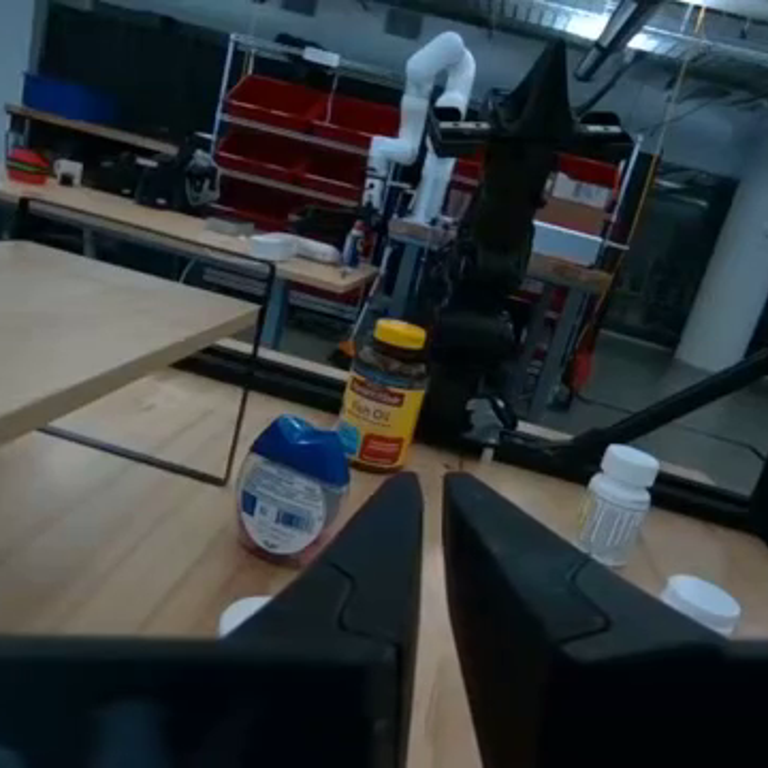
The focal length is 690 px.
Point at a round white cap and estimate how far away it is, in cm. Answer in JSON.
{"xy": [626, 461], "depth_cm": 56.2}
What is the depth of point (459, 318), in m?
0.722
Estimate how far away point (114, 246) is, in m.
3.043
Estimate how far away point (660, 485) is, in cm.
77.6
